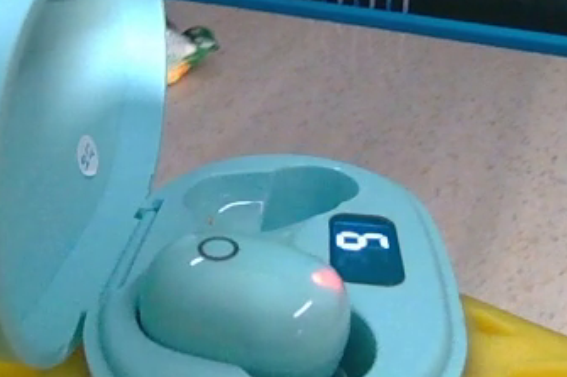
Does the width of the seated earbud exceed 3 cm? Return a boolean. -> false
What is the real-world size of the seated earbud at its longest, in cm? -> 2.1 cm
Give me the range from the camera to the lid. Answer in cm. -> 7.2 cm
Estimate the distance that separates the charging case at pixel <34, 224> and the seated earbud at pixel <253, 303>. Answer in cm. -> 2.6 cm
